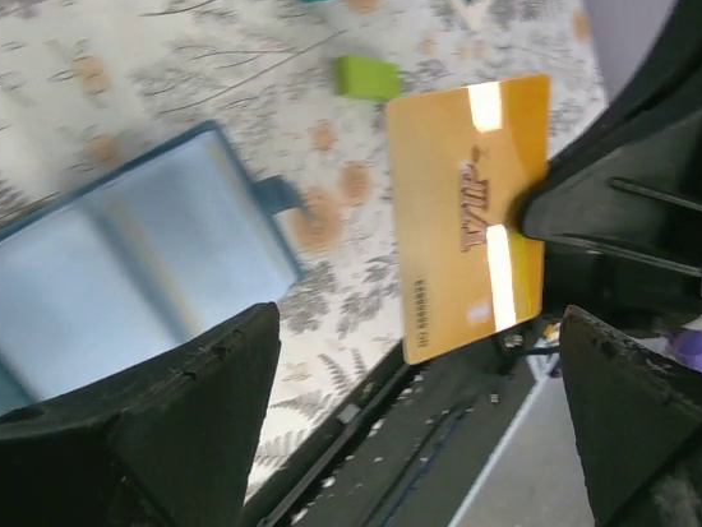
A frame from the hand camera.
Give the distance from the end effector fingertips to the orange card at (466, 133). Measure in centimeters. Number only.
5.3

